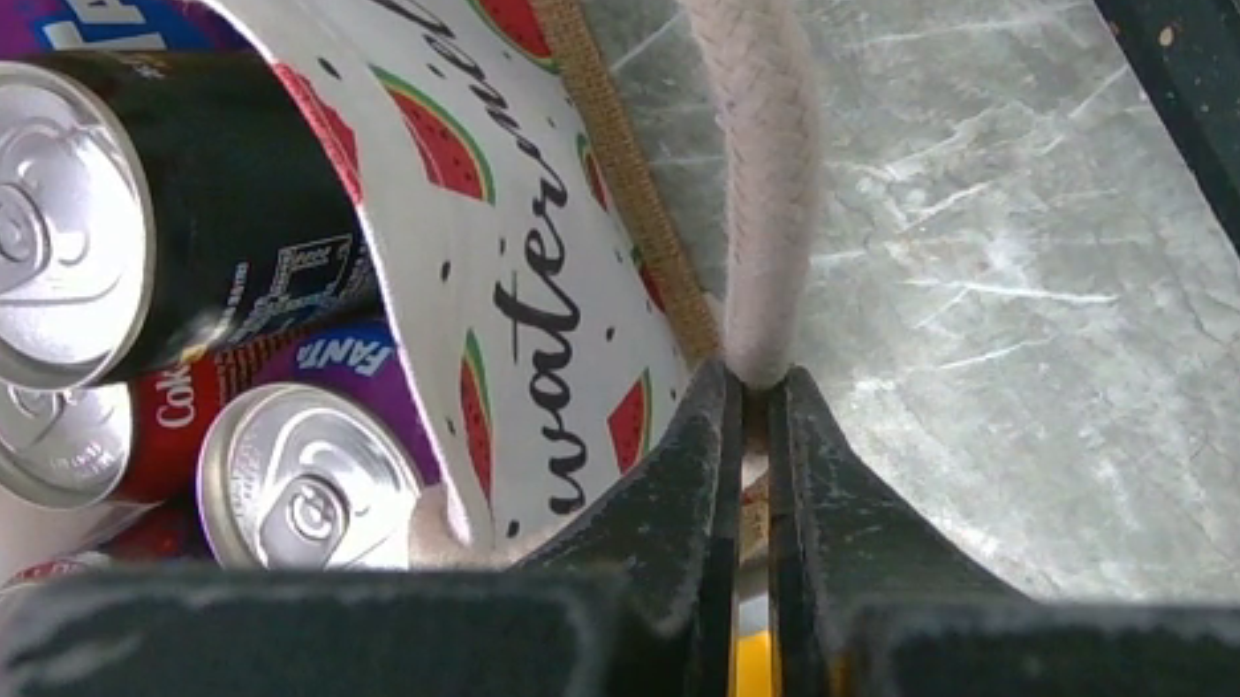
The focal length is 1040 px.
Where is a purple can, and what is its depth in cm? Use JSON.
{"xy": [9, 1], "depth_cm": 20.8}
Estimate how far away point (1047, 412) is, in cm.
27.2
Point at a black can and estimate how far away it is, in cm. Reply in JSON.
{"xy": [144, 213], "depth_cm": 15.5}
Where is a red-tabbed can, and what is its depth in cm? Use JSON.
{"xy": [120, 441], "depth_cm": 21.0}
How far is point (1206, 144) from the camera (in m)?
0.26
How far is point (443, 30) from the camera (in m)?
0.20
